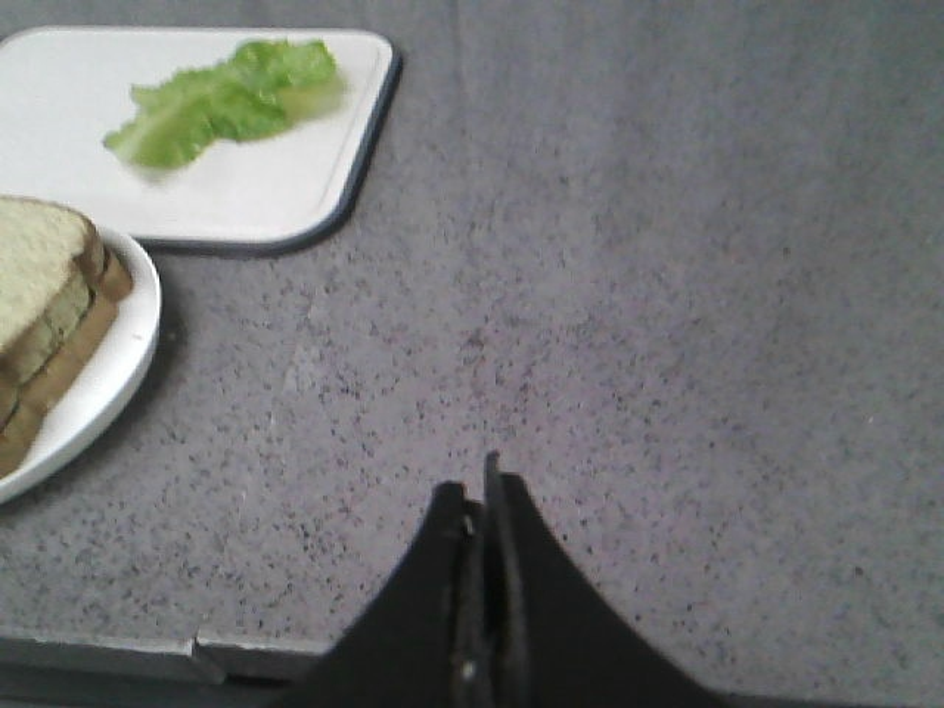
Operator: What depth does the camera see the lettuce at? A rough figure will do.
Robot: roughly 0.45 metres
Operator: Which way should I jog the tool to line it up with the lettuce, left or right?
Robot: left
Operator: tell me up or down in the wrist image to point at the lettuce
Robot: up
